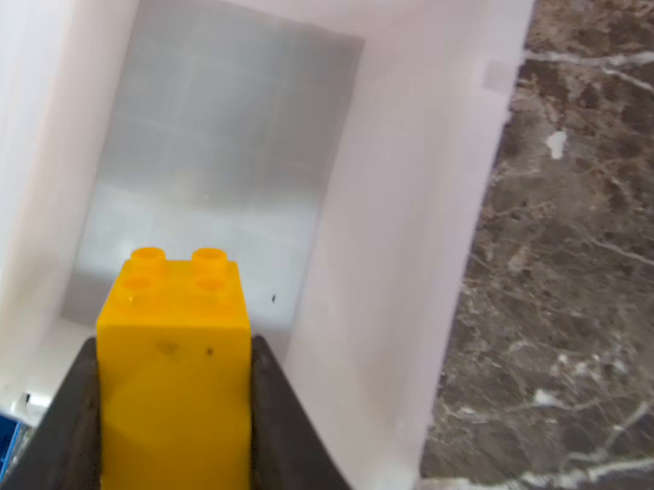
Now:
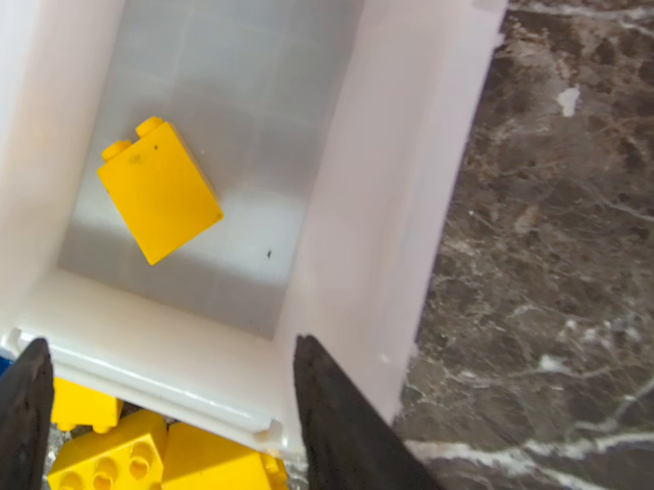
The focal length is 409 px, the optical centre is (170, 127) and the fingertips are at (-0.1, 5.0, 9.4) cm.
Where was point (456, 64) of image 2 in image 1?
[468, 141]
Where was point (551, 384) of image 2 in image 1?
[545, 417]
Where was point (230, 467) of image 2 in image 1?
out of view
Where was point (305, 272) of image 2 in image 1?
[311, 320]
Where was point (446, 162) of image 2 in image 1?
[462, 233]
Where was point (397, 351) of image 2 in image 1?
[417, 421]
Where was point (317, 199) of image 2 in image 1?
[322, 246]
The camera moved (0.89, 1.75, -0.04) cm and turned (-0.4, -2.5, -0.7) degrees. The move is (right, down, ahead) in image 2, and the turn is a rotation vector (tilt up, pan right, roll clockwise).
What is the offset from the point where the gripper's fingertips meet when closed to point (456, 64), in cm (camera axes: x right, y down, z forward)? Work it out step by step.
Same point in image 1: (468, 141)
Lens distortion: small
Corrected for the turn = (468, 141) rotated by (0.4, 2.5, 0.7) degrees = (496, 142)
Shift in y = 142 − 64 = 78 px
Pixels from centre = 142 − 127 = 15 px
Depth = (focal length × move down − pixels from centre × move ahead) / shift = (409 × 1.75 − 15 × (-0.04)) / 78 = (715.75 − (-0.6)) / 78 = 716.35 / 78 = 9.2 cm
Right of the camera = (x − centre x) × depth / focal length = (456 − 170) × 9.2 / 409 = 6.4 cm
Down from the camera = (y − centre y) × depth / focal length = (64 − 127) × 9.2 / 409 = -1.4 cm
Offset = (right, down, depth) − fingertips = (6.4, -1.4, 9.2) − (-0.1, 5.0, 9.4) = (6.5, -6.4, -0.2) cm
Between the fingers? no
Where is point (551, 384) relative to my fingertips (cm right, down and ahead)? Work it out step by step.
Same point in image 1: (545, 417)
Lens distortion: small
Corrected for the turn = (545, 417) rotated by (0.4, 2.5, 0.7) degrees = (573, 430)
Shift in y = 430 − 384 = 46 px
Pixels from centre = 430 − 127 = 303 px
Depth = (focal length × move down − pixels from centre × move ahead) / shift = (409 × 1.75 − 303 × (-0.04)) / 46 = (715.75 − (-12.12)) / 46 = 727.87 / 46 = 15.8 cm
Right of the camera ≈ 14.8 cm
Down from the camera ≈ 9.3 cm
Offset = (right, down, depth) − fingertips = (14.8, 9.3, 15.8) − (-0.1, 5.0, 9.4) = (14.9, 4.3, 6.4) cm
Between the fingers? no
